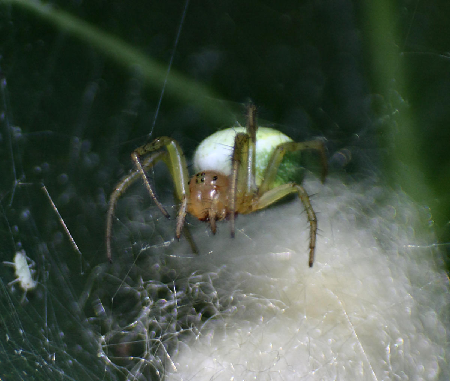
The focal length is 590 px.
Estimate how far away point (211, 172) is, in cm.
3.4
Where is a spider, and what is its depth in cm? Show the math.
Position in the image: (224, 176)
Edge pixels: (114, 189), (325, 167)
Apparent size = √((325 - 114)² + (189 - 167)²) = 212 px
Actual size ≈ 1.2 cm
Distance from the camera = focal length × actual size / apparent size = 590 × 1.2 / 212 = 3.3 cm
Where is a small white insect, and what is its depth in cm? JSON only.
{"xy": [23, 272], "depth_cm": 2.6}
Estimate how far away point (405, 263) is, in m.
0.027
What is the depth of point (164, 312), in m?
0.025
